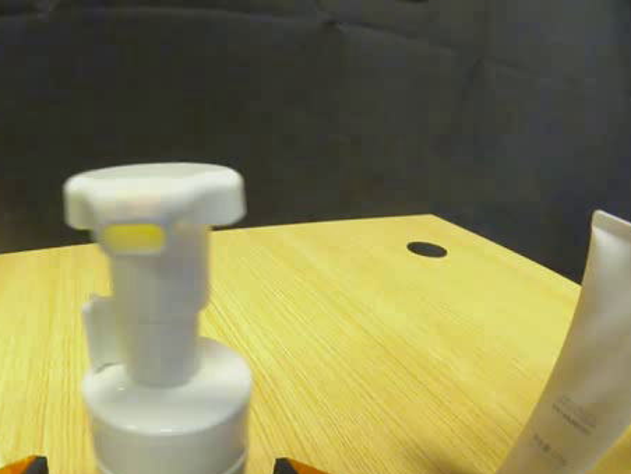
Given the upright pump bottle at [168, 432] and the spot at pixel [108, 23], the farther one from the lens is the spot at pixel [108, 23].
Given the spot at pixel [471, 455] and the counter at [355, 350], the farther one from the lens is the counter at [355, 350].
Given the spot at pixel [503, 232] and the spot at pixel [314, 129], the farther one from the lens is the spot at pixel [503, 232].
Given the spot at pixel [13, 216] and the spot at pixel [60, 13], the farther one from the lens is the spot at pixel [13, 216].
